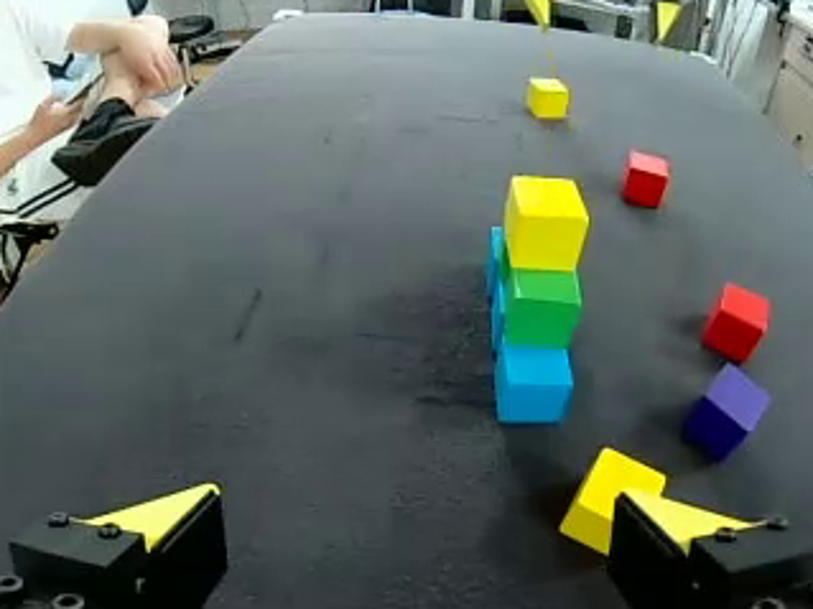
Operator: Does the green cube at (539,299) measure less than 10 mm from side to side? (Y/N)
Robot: N
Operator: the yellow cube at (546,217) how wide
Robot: 35 mm
